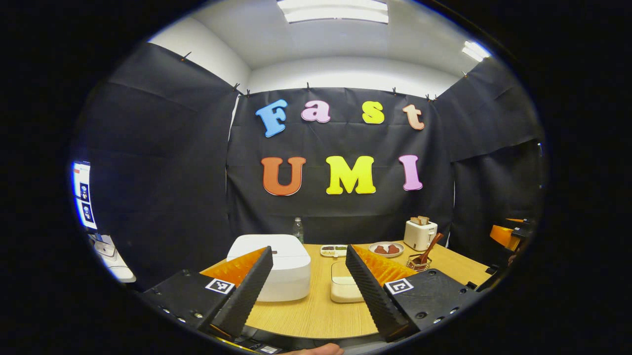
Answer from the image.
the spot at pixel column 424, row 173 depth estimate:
1037 millimeters.
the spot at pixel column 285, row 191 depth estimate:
1150 millimeters.
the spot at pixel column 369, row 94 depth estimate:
1208 millimeters.
